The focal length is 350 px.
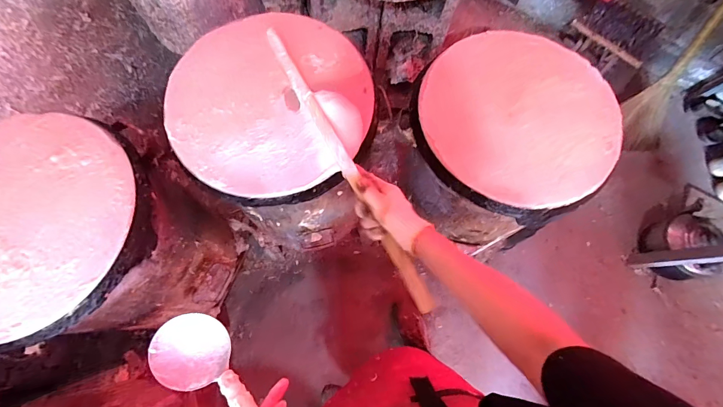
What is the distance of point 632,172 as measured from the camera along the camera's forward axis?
1674 millimetres

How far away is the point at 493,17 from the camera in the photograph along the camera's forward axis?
1826 millimetres

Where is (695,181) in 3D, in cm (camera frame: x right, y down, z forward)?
(152.7, -10.0, 159.8)

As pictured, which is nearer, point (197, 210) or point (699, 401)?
point (197, 210)

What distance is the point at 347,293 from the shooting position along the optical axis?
1.413m

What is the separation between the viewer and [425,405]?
47.5 centimetres

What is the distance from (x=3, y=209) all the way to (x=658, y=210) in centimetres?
190.9

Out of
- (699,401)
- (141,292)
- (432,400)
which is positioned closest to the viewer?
(432,400)

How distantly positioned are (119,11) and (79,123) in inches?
29.53

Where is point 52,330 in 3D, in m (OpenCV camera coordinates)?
(-0.475, 0.195, 0.537)

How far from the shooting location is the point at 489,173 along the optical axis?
616mm

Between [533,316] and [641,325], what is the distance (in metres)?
1.399

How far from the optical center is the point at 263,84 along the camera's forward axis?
647 millimetres

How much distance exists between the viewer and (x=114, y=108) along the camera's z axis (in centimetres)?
130.7

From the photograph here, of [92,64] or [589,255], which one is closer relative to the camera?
[92,64]

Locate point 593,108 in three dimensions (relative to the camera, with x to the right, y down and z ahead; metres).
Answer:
(0.447, -0.183, 0.674)

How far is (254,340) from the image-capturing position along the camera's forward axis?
134.4 centimetres

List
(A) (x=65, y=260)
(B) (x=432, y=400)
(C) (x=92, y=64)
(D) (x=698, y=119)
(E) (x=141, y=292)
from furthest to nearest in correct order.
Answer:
(D) (x=698, y=119), (C) (x=92, y=64), (E) (x=141, y=292), (A) (x=65, y=260), (B) (x=432, y=400)

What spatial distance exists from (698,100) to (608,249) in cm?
91.7

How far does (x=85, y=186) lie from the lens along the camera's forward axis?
1.903 ft

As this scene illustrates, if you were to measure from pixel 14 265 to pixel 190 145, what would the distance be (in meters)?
0.316

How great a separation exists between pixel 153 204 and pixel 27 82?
794 mm
